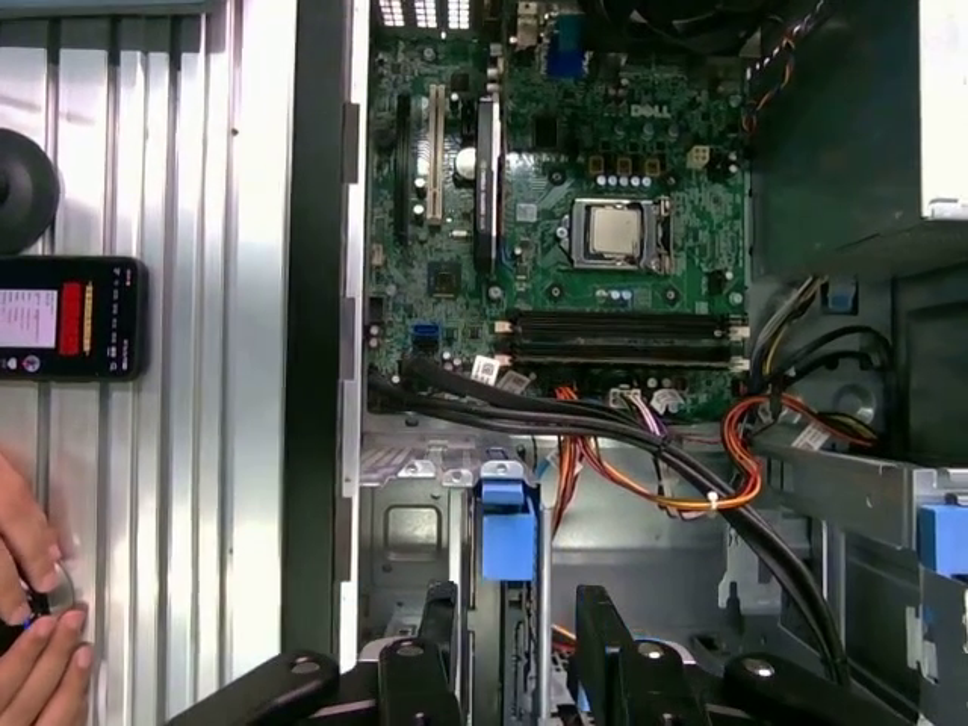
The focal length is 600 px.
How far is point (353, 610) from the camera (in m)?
0.226
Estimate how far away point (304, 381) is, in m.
0.220
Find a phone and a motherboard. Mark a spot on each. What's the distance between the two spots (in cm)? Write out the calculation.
Phone: at (71, 310), depth ~ 37.4 cm
Motherboard: at (555, 242), depth ~ 38.4 cm
Gap across the image ~ 31.0 cm
Depth gap = 38.4 - 37.4 = 1.0 cm
Straight-line distance = sqrt(gap across the image**2 + depth gap**2) = sqrt(31.0**2 + 1.0**2) = 31.0 cm
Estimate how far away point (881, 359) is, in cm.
39.6
